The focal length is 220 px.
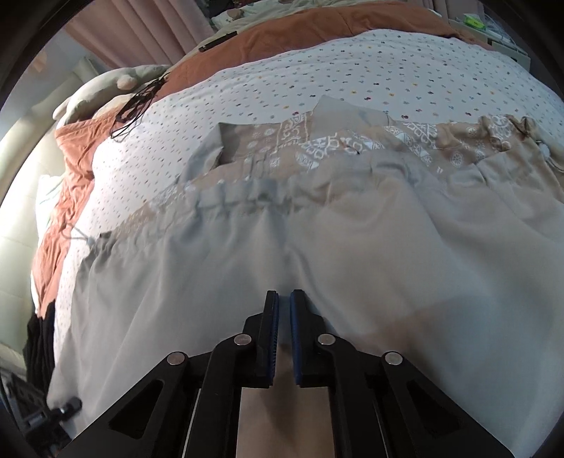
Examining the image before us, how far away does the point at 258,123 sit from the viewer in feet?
0.76

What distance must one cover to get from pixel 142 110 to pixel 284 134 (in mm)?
519

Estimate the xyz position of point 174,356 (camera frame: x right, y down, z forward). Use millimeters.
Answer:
(-39, 41, 64)

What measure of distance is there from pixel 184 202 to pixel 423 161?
0.623ft

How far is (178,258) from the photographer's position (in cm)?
13.5

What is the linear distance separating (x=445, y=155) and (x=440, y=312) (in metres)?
0.12

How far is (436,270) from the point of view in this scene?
0.247 ft

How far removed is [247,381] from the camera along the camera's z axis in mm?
61

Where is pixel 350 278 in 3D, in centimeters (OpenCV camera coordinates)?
(3.1, 1.6, 9.7)

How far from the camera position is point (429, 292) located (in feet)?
0.24

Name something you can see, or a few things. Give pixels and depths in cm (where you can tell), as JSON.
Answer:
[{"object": "bed", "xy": [352, 63], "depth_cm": 23.9}, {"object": "plush toy", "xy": [105, 88]}, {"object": "orange quilt", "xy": [282, 31]}, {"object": "large beige garment", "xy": [317, 225], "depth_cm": 12.1}]

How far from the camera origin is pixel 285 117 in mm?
218

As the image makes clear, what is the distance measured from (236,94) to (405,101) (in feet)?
0.89

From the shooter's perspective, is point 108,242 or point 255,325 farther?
point 108,242

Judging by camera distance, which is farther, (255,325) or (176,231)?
(176,231)

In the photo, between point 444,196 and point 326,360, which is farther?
point 444,196

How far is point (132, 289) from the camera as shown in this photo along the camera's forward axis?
0.16 meters

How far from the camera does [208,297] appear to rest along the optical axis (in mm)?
118
